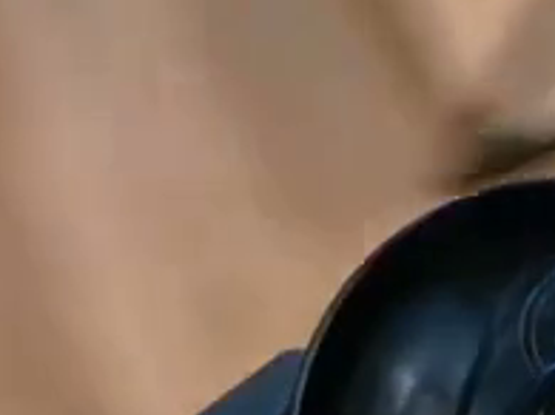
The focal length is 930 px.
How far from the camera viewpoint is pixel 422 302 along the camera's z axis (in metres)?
0.09

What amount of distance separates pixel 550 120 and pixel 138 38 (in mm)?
136

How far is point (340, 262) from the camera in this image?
0.29 metres

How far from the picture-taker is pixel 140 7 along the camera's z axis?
12.56 inches

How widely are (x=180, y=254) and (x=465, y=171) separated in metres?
0.10

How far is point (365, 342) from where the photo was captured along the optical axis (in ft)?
0.31

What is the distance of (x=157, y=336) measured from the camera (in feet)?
0.94

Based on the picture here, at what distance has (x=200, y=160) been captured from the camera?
11.93 inches

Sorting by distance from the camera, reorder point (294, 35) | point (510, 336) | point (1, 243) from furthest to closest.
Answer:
point (294, 35) → point (1, 243) → point (510, 336)

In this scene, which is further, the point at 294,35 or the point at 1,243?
the point at 294,35

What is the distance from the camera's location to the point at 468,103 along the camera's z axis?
0.27 meters

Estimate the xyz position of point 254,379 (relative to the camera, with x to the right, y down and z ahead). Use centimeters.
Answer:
(-0.2, 1.7, 9.4)

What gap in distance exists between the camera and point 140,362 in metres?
0.28

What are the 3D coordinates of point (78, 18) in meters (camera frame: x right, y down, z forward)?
(-0.060, -0.060, 0.317)

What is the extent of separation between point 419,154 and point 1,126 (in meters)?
0.13

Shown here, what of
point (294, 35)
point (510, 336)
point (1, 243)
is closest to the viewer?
point (510, 336)

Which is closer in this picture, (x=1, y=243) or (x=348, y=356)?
(x=348, y=356)

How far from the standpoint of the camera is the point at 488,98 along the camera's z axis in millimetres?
264

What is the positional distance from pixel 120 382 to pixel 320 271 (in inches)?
2.60

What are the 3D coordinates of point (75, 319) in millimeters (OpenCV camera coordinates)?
(-56, 33, 286)

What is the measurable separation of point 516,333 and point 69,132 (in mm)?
233

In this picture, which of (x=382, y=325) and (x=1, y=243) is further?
(x=1, y=243)
